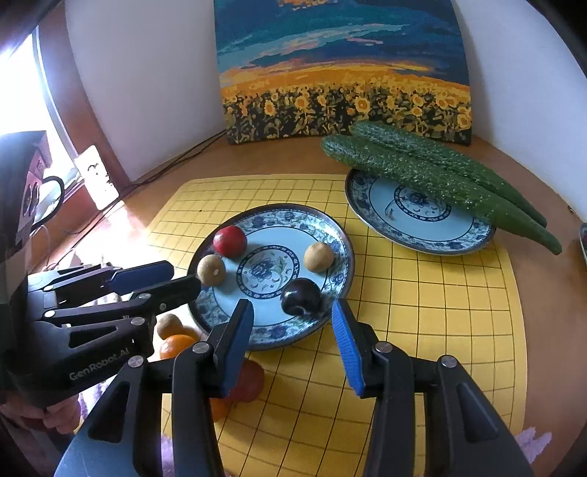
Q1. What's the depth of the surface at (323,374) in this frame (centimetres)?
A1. Close to 13.4 cm.

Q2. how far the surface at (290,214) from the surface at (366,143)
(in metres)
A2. Just about 0.115 m.

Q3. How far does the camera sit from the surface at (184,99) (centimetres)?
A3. Around 40.0 cm.

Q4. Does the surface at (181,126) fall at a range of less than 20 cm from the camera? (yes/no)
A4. no

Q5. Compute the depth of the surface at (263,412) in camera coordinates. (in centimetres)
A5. It's roughly 12.1 cm from the lens.

